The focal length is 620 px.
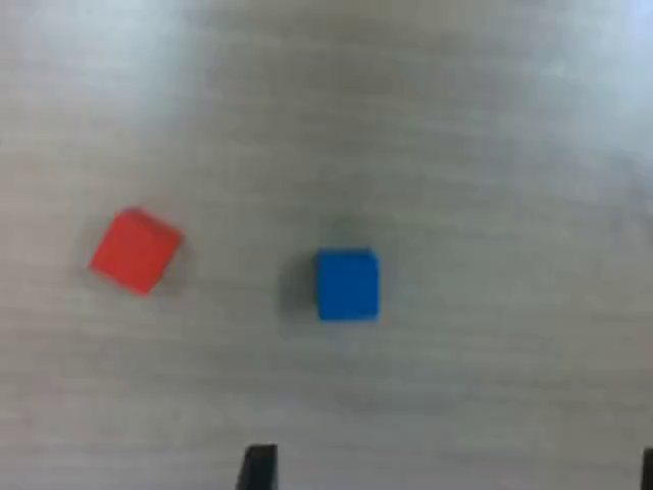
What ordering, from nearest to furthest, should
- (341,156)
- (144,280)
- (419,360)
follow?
(144,280) < (341,156) < (419,360)

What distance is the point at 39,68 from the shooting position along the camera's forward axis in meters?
0.261

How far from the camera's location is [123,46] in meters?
0.262

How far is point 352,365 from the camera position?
0.295 meters

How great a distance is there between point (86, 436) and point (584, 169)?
0.259m

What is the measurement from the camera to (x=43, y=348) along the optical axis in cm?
28.4

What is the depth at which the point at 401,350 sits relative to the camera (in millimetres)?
295

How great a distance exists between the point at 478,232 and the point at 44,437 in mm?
221

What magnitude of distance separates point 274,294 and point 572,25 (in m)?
0.176

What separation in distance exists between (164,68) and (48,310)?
0.389 ft

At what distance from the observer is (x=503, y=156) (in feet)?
0.921

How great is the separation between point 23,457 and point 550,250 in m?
0.262

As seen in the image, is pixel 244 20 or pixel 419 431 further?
pixel 419 431

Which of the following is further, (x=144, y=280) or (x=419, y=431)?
(x=419, y=431)

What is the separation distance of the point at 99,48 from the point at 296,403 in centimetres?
17.9

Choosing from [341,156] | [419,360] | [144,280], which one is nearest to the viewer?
[144,280]

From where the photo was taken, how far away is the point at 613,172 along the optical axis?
28.5 cm

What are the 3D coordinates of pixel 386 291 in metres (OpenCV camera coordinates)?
(0.028, 0.021, 0.289)

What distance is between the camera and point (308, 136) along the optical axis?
27.3cm

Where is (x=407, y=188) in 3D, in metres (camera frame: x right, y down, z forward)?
(0.037, -0.026, 0.281)

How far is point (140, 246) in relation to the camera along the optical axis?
0.252 meters

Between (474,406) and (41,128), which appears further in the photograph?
(474,406)

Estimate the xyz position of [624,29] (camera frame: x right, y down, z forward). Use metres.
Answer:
(0.130, -0.095, 0.274)
